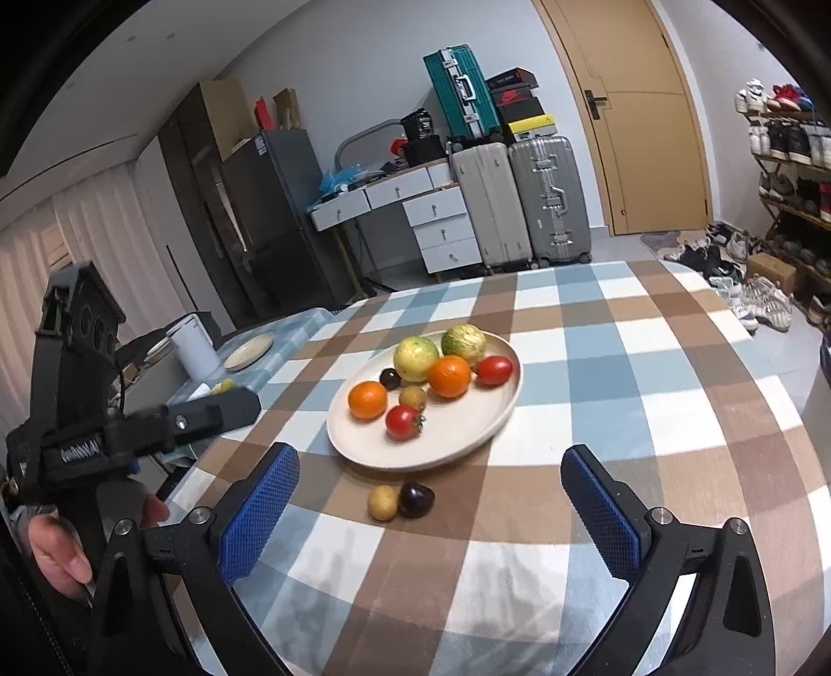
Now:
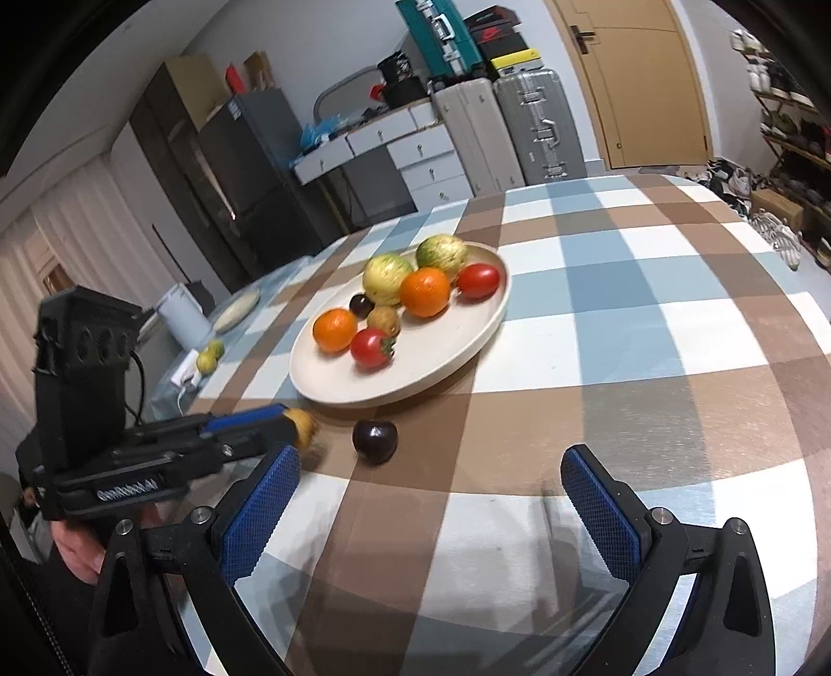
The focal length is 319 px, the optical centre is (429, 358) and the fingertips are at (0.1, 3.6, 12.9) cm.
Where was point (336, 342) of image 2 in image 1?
[369, 411]
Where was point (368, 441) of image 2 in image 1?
[409, 499]
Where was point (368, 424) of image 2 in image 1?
[408, 487]
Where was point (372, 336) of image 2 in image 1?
[404, 412]
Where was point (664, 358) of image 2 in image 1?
[640, 442]
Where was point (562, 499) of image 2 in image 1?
[557, 548]
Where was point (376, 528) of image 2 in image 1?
[409, 567]
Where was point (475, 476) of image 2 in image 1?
[490, 529]
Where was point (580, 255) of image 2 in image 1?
[581, 347]
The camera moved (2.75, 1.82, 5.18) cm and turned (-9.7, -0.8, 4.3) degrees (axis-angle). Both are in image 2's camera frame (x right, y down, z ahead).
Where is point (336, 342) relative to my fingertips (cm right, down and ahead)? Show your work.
Same point in image 1: (369, 411)
Lens distortion: small
With the camera's turn undone = (369, 411) rotated by (9.7, 0.8, -4.3) degrees = (377, 361)
Parallax in x = 377 - 336 = 41 px
Pixels from centre = 377 - 429 = -52 px
Depth = (focal length × move right - pixels from centre × move ahead) / parallax = (319 × 2.75 - (-52) × 5.18) / 41 = (877.25 - (-269.36)) / 41 = 1146.61 / 41 = 28.0 cm
Right of the camera ≈ -8.5 cm
Down from the camera ≈ -1.5 cm
From the fingertips = (right, down, depth) - fingertips = (-8.5, -1.5, 28.0) - (0.1, 3.6, 12.9) = (-8.6, -5.1, 15.1) cm
Is that point where the fingertips would close? no
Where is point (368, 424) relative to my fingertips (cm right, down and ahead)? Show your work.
Same point in image 1: (408, 487)
Lens distortion: small
With the camera's turn undone = (408, 487) rotated by (9.7, 0.8, -4.3) degrees = (421, 429)
Parallax in x = 421 - 368 = 53 px
Pixels from centre = 421 - 429 = -8 px
Depth = (focal length × move right - pixels from centre × move ahead) / parallax = (319 × 2.75 - (-8) × 5.18) / 53 = (877.25 - (-41.44)) / 53 = 918.69 / 53 = 17.3 cm
Right of the camera ≈ -3.4 cm
Down from the camera ≈ 3.7 cm
From the fingertips = (right, down, depth) - fingertips = (-3.4, 3.7, 17.3) - (0.1, 3.6, 12.9) = (-3.5, 0.1, 4.4) cm
Is that point where the fingertips would close? no
